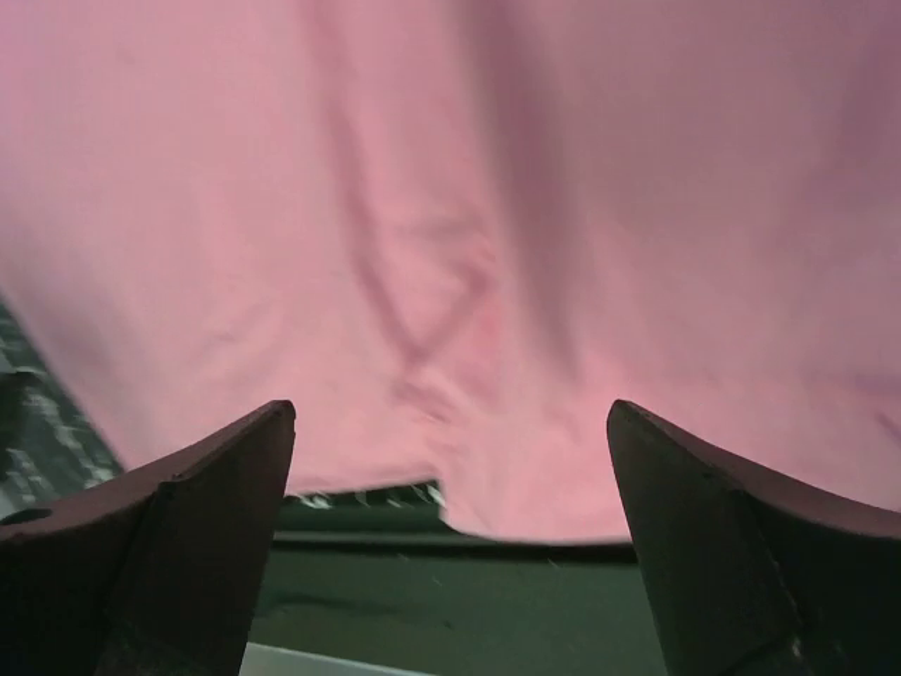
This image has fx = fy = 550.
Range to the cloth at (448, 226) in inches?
9.4
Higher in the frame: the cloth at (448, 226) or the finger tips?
the cloth at (448, 226)
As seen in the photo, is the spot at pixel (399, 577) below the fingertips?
yes
